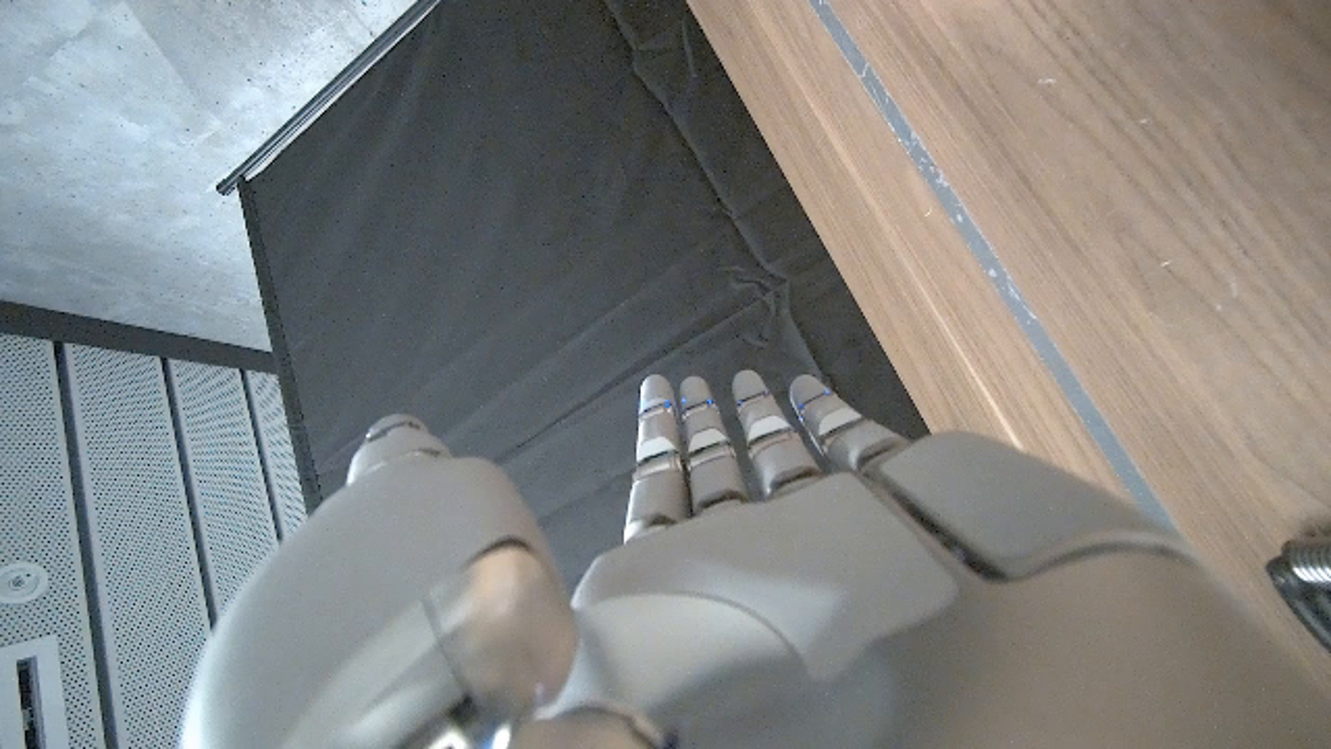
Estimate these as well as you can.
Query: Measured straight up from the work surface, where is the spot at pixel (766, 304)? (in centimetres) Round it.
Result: 9cm
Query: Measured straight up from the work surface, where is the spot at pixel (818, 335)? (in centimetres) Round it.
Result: 5cm
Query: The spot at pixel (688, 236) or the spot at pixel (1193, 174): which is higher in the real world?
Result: The spot at pixel (688, 236)
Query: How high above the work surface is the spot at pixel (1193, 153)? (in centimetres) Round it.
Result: 0cm
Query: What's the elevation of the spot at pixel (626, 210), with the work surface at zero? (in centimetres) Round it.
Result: 20cm
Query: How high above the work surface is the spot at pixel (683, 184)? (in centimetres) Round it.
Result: 11cm
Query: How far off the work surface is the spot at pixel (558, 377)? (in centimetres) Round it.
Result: 38cm
